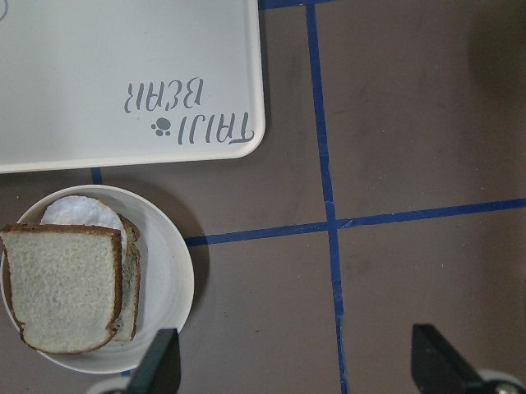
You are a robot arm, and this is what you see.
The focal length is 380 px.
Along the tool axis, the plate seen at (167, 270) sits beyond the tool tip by 24.9 cm.
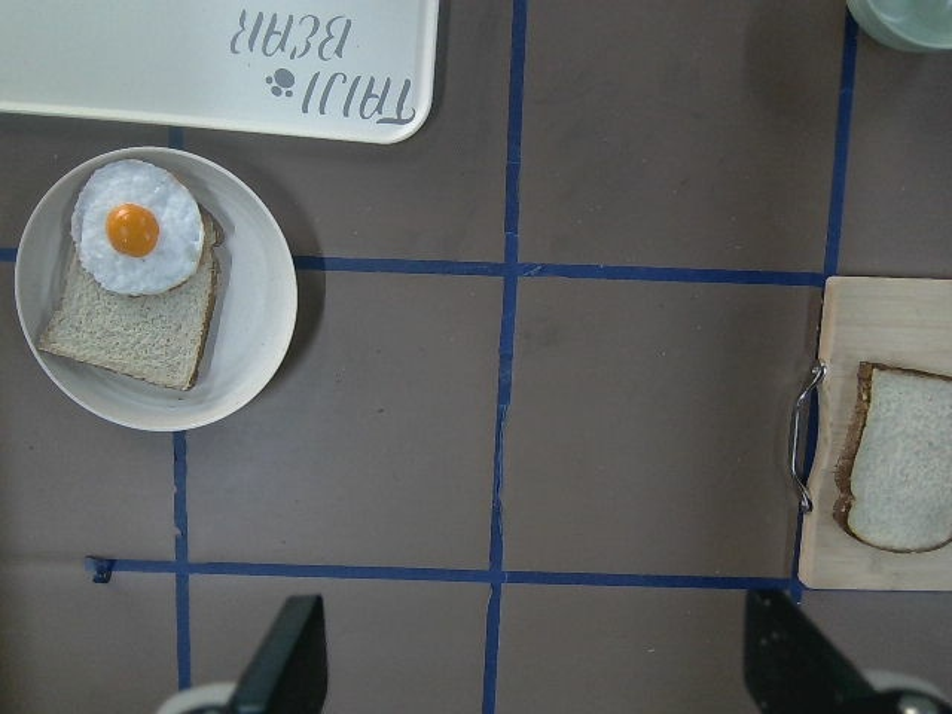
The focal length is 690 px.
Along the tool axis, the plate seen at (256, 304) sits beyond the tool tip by 35.4 cm.
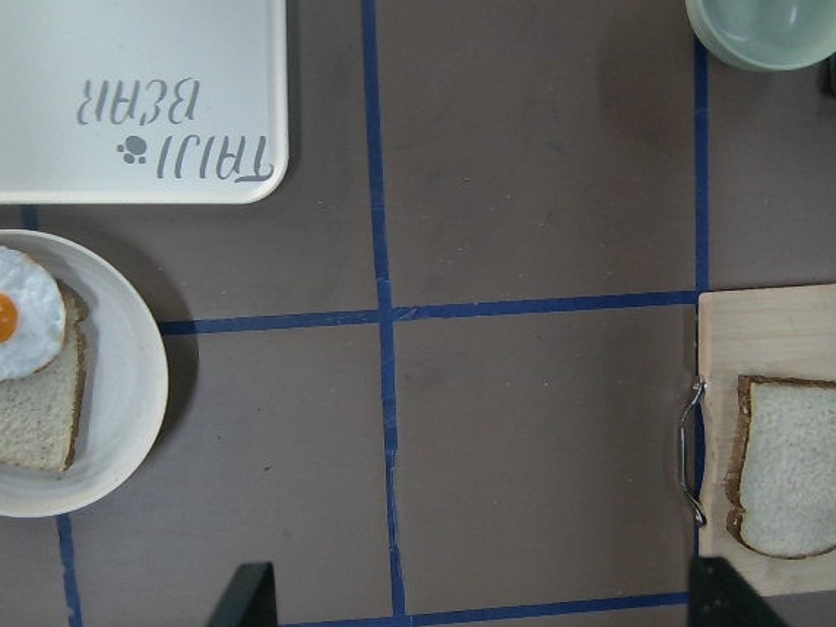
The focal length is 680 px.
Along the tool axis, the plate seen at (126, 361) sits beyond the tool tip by 32.7 cm.
